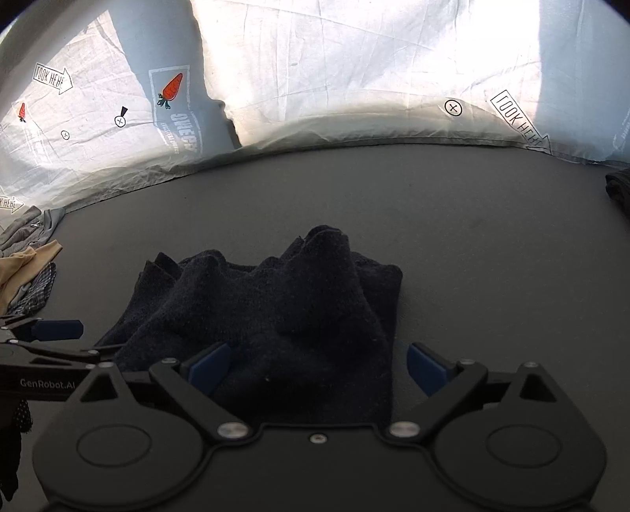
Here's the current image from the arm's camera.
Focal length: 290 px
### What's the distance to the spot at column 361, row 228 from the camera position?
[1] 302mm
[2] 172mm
1

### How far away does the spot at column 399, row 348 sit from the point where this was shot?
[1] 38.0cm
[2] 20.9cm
2

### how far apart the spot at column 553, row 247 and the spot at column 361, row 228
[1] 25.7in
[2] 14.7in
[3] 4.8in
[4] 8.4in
4

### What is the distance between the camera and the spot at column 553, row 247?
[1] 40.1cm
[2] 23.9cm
2

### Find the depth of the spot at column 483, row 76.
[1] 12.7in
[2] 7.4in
1

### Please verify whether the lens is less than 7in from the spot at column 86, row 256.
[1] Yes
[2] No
2

